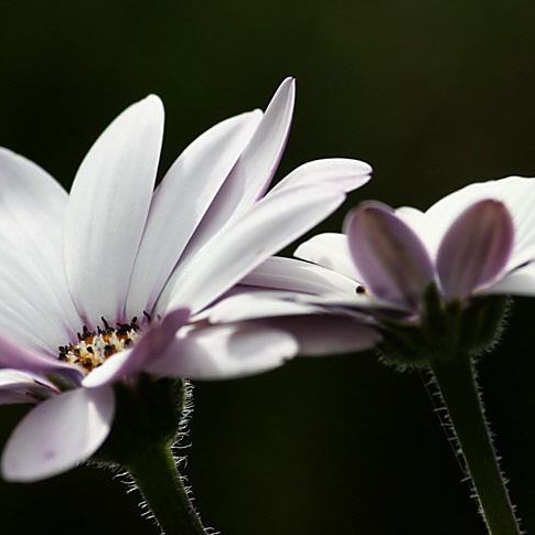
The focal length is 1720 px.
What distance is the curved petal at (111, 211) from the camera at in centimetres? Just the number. 21
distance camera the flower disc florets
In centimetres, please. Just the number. 22
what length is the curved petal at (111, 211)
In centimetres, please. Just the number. 3
